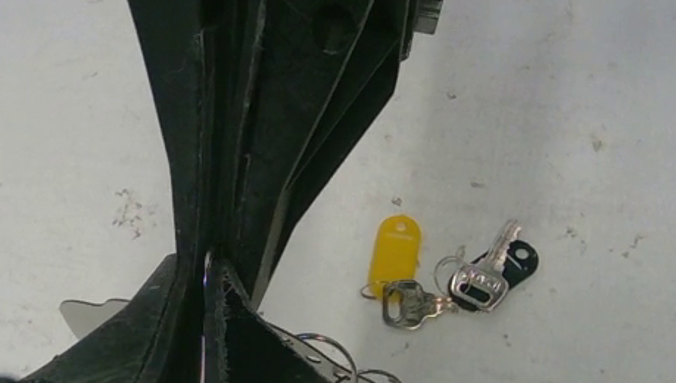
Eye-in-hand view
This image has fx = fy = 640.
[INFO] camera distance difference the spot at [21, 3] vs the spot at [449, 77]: 9.5 centimetres
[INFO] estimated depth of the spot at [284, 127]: 13.0 centimetres
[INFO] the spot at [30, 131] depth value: 42.4 centimetres
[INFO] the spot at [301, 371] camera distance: 8.3 centimetres
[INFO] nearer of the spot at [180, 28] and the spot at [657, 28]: the spot at [180, 28]
